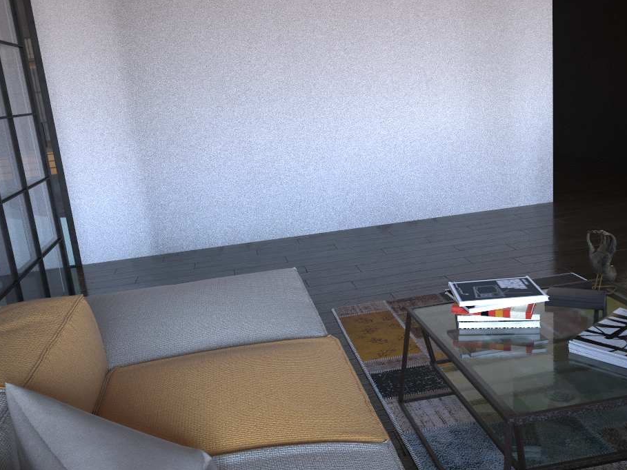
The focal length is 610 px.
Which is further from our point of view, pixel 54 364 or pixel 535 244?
pixel 535 244

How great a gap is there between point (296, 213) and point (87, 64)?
1.92 m

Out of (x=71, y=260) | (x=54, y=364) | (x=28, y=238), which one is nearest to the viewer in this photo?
(x=54, y=364)

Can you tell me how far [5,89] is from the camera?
10.0ft

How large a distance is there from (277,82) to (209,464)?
3.80 m

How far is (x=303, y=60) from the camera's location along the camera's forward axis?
469 cm

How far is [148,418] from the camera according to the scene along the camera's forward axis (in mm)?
1599

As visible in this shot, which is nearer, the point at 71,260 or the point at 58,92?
the point at 58,92

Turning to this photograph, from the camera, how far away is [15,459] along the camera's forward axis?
3.80 feet

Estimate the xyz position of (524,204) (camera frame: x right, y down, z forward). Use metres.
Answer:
(1.81, -0.26, 5.27)

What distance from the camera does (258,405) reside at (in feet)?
5.20

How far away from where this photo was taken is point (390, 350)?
2752mm

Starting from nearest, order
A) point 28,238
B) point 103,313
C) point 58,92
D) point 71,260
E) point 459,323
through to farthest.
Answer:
point 459,323 → point 103,313 → point 28,238 → point 58,92 → point 71,260

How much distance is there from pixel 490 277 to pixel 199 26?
2756 millimetres

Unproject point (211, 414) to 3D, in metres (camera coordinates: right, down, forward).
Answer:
(-0.26, 0.46, 1.56)

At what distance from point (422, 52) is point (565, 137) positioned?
3662mm

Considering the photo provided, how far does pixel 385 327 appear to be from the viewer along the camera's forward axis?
3.01m

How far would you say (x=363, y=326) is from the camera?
3.05 metres

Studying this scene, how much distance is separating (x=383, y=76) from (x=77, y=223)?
2.65 m

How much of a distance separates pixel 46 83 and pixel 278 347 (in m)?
3.41

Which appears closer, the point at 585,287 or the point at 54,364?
the point at 54,364

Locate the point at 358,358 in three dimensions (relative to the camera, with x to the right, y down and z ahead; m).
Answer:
(0.20, 0.55, 2.71)

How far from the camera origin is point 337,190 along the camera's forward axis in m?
4.97
